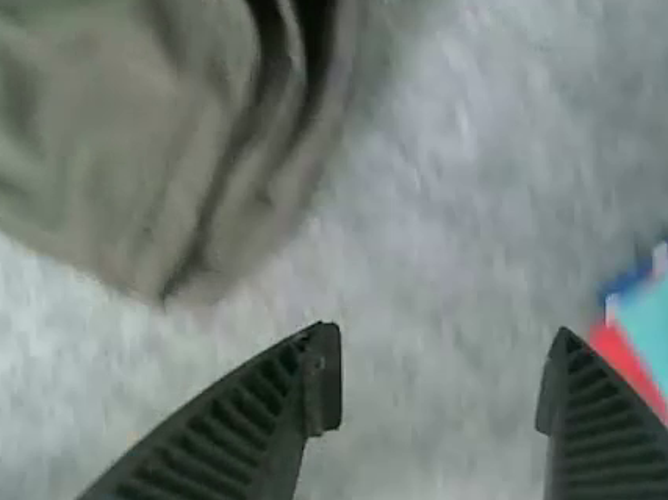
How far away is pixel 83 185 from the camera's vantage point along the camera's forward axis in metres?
0.21

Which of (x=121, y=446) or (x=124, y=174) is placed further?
(x=121, y=446)

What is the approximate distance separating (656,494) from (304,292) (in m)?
0.16

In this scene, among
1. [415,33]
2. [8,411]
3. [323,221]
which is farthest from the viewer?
[8,411]

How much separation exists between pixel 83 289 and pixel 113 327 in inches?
0.64

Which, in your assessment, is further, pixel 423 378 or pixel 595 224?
pixel 423 378

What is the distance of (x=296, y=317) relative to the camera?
24.4 centimetres

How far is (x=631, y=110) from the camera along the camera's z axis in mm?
211

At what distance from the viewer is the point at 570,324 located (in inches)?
9.43

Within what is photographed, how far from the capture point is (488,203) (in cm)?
22.5

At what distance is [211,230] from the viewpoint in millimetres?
228

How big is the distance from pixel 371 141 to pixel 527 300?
0.08 metres

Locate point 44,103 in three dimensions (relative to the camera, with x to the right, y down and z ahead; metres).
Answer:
(-0.081, -0.041, 0.205)

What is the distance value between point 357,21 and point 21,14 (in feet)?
0.30

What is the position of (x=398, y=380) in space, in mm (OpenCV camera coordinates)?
(23, 47, 251)

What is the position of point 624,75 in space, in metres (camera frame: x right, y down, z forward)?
(0.088, -0.053, 0.208)

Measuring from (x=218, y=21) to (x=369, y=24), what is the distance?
0.04 meters

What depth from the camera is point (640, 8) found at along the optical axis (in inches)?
7.89

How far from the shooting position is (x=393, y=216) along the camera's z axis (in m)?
0.23

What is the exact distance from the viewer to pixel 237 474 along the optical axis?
3.80 inches

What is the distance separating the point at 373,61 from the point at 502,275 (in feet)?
0.27

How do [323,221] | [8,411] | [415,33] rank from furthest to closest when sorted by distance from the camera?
1. [8,411]
2. [323,221]
3. [415,33]

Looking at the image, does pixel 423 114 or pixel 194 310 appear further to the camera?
pixel 194 310
